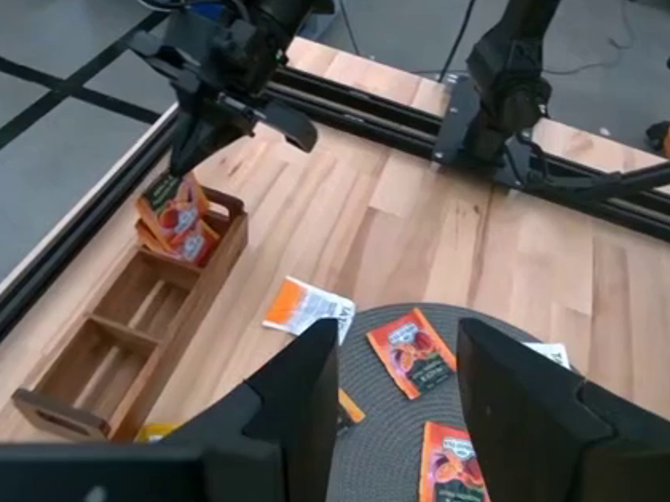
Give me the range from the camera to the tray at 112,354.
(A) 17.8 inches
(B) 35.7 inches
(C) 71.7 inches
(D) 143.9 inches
A
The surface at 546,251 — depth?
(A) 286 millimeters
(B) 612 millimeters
B
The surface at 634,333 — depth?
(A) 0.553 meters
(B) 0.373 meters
A
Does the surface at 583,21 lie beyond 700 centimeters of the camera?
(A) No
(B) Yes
A
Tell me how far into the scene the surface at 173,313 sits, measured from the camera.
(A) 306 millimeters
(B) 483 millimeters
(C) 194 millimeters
B
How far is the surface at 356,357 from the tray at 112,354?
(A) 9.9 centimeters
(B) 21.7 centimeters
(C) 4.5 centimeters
B
